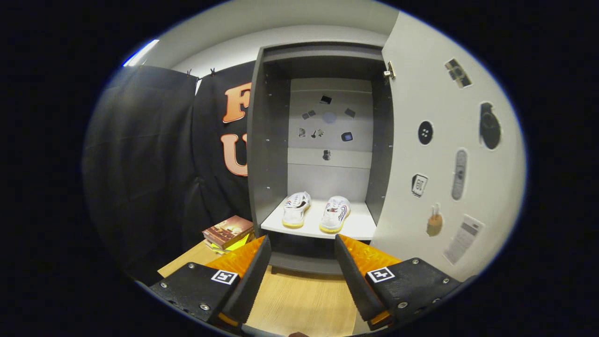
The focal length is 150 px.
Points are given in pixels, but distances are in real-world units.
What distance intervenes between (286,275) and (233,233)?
1.141 feet

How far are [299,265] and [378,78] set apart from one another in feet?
2.687

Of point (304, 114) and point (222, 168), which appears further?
point (222, 168)

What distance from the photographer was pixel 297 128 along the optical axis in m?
0.640

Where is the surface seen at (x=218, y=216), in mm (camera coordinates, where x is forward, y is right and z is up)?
(973, -628, -359)

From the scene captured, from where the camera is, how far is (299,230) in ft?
1.443

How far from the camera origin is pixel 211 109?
2.733ft

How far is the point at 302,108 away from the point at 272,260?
727 mm

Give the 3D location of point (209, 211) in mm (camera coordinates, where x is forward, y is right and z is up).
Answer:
(978, -711, -319)

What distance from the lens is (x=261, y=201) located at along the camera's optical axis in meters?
0.465

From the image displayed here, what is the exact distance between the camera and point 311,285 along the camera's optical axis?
0.462 m

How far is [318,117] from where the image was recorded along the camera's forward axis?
0.609 meters

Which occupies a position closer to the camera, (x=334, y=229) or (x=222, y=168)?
(x=334, y=229)

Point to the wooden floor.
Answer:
[299,299]

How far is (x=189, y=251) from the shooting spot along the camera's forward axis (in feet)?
1.813

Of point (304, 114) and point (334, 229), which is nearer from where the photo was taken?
point (334, 229)

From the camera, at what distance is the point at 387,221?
1.076 ft

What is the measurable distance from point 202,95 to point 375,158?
4.096 feet
